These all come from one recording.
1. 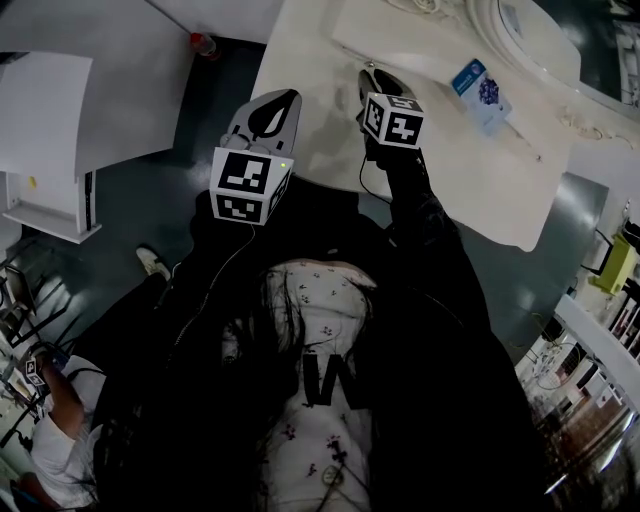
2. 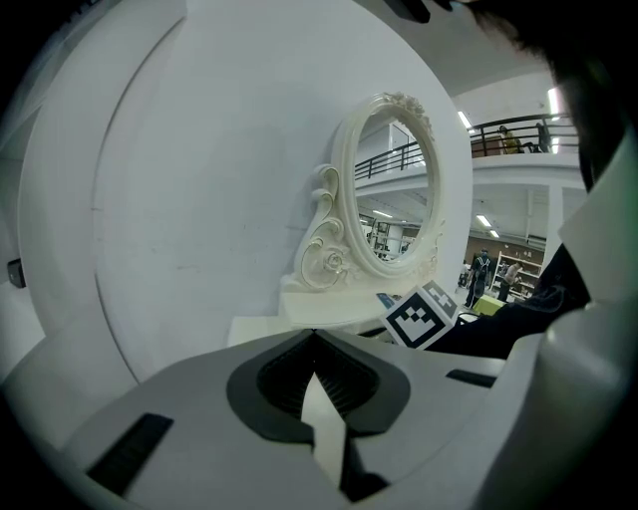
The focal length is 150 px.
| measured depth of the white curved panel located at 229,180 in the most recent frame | 314 millimetres |
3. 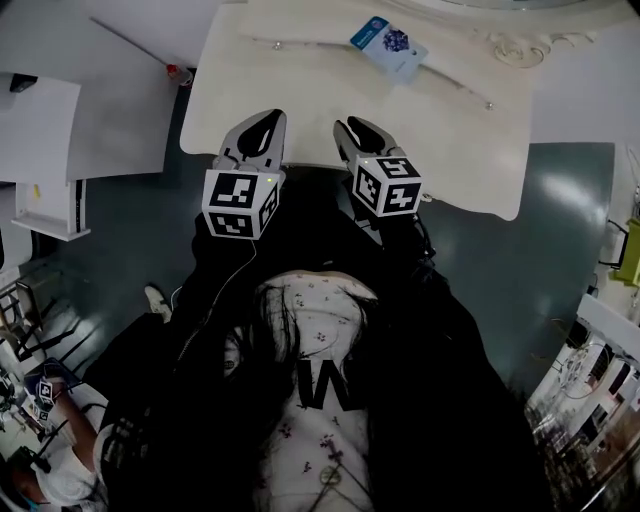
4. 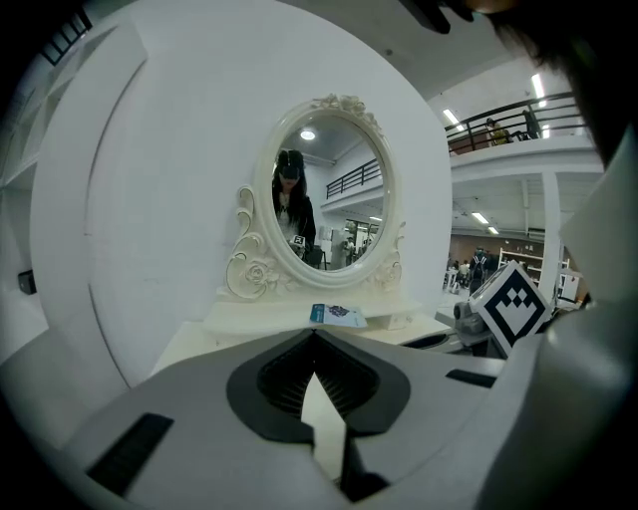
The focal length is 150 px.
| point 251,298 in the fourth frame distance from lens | 402 millimetres |
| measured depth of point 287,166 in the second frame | 353 millimetres |
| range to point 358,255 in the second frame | 414 millimetres |
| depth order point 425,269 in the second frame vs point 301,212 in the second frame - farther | point 425,269 in the second frame |
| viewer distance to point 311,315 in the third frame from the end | 296 millimetres |
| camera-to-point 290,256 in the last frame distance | 418 millimetres |
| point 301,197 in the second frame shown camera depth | 382 millimetres |
